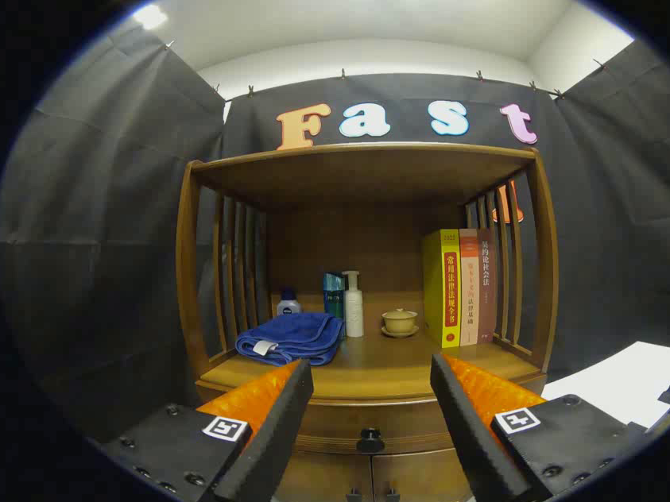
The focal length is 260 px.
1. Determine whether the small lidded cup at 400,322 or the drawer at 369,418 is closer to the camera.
drawer
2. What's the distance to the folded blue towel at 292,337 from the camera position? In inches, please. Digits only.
17.0
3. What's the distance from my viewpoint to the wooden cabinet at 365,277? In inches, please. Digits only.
25.7
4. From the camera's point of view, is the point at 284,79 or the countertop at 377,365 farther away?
point at 284,79
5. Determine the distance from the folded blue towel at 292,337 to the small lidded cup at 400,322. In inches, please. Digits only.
9.8
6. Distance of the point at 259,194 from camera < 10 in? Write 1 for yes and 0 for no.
0
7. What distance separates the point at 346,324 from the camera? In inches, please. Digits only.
23.7
